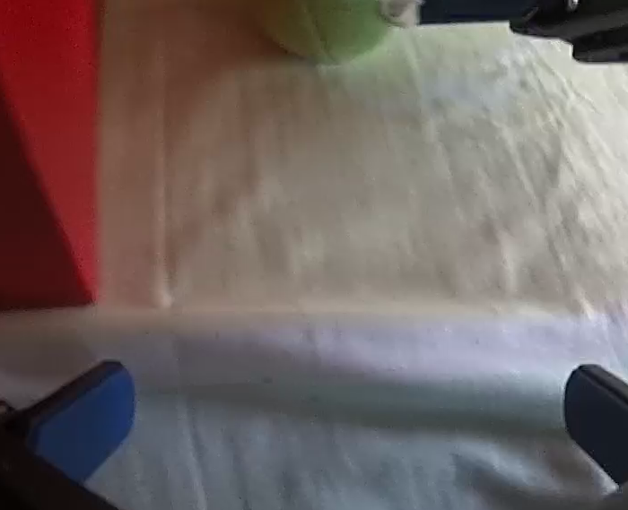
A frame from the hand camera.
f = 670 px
Distance of the spot at pixel [601, 253] from the lens? Report lengths in inches.
=> 7.4
How far does the spot at pixel [425, 298] lie from the point of view of this shot? Report lengths in inches.
=> 6.9
Which is farther out, the spot at pixel [228, 73] or the spot at pixel [195, 447]?
=> spot at pixel [228, 73]
Distance of the spot at pixel [546, 215] from the lens? Report lengths in inches.
=> 7.6
Compute the norm of the vector from the spot at pixel [531, 445] to the spot at pixel [228, 73]. Report lengths in inches.
=> 5.5
I need to know if the spot at pixel [531, 445] is closer than 3 inches to the camera.
=> No
Report the depth value at the spot at pixel [104, 24]. Report lengths in inches.
=> 8.0
